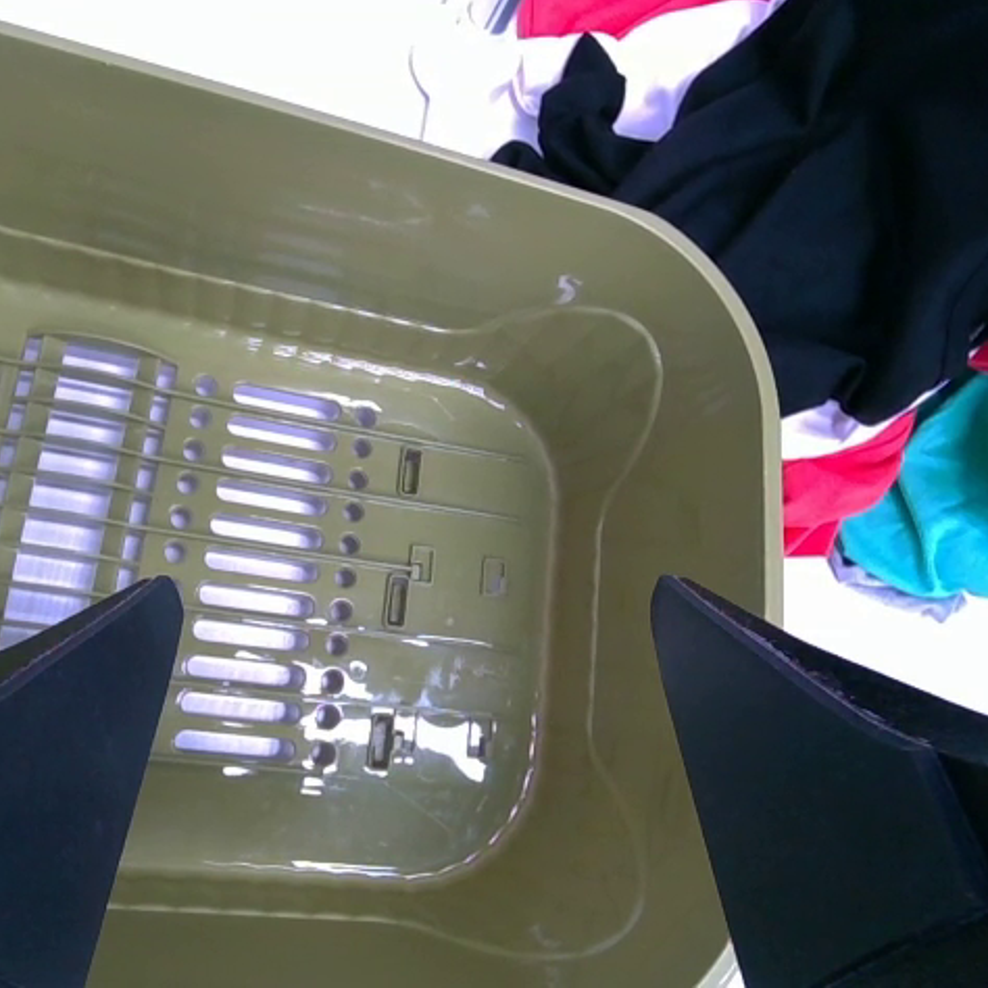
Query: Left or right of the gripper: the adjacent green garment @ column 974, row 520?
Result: Right
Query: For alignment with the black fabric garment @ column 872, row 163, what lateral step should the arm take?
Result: 23.1cm right
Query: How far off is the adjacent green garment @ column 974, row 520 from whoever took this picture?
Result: 46.4cm
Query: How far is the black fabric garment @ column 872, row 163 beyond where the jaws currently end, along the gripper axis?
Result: 31.4cm
